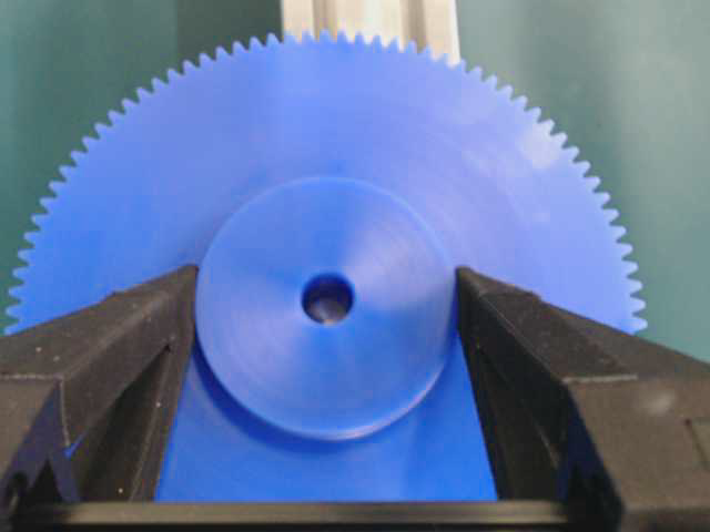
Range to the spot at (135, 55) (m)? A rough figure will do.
Its depth is about 0.27 metres.
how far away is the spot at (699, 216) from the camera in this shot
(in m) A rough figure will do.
Close to 0.25 metres.
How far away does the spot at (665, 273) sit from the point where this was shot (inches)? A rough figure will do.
Estimated at 10 inches.
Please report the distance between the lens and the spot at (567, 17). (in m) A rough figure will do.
Depth: 0.25 metres.
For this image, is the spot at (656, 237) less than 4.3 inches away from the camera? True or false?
False.
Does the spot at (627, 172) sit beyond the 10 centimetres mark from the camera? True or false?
True.
